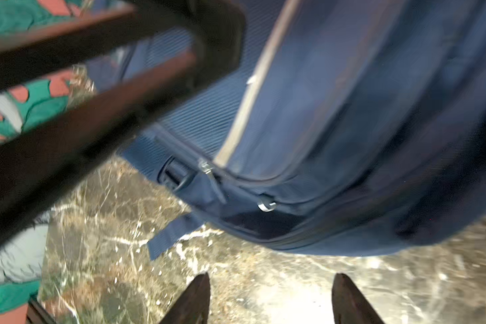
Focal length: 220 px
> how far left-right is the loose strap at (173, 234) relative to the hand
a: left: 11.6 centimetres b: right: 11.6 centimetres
a
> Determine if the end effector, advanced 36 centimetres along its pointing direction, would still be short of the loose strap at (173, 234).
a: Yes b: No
b
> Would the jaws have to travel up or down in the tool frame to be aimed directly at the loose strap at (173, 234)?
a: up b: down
b
